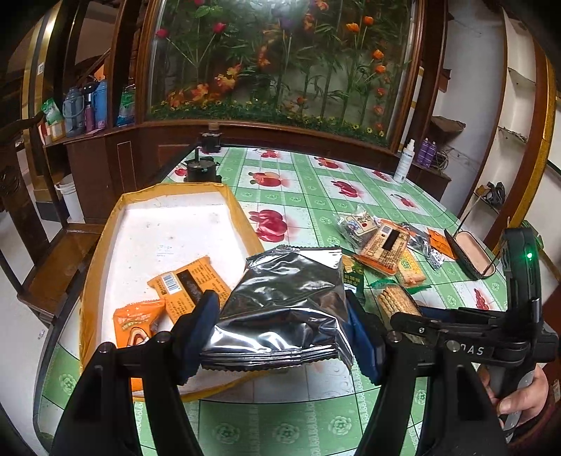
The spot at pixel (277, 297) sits 10.4 centimetres from the camera.
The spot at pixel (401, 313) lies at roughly 17.5 centimetres from the camera.
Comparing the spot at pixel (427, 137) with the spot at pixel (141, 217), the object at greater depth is the spot at pixel (427, 137).
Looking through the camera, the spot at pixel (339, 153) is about 136.6 centimetres away.
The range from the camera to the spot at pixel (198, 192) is 33.5 centimetres.
